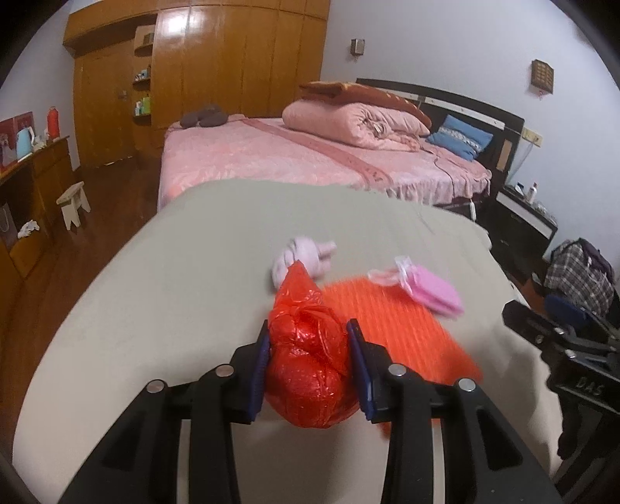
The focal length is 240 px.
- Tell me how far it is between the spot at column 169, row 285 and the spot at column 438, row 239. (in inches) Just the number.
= 14.5
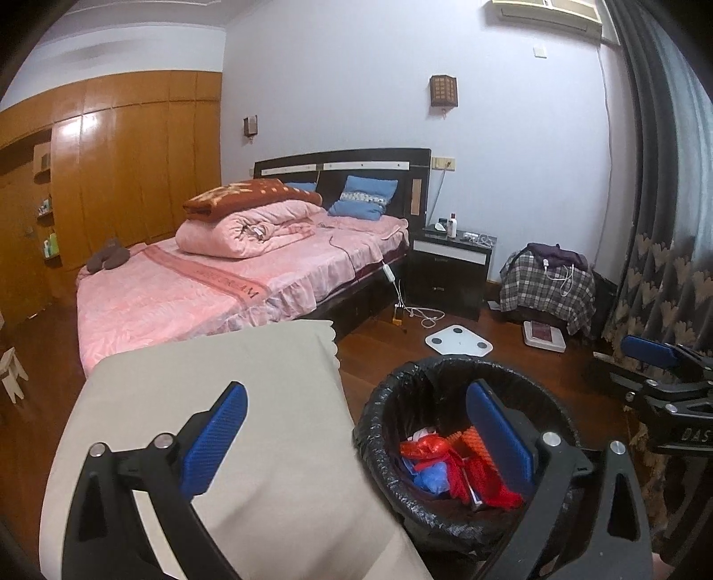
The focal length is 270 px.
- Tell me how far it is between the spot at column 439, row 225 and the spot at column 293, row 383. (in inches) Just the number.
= 61.3
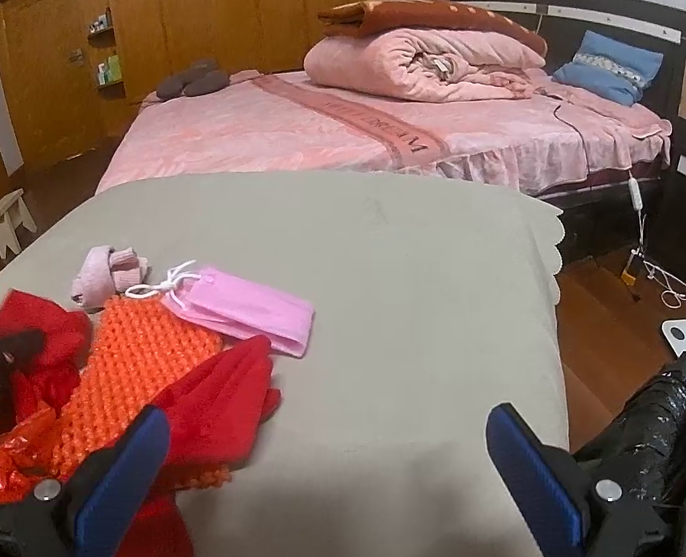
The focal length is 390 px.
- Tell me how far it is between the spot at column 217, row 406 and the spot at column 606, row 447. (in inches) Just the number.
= 7.0
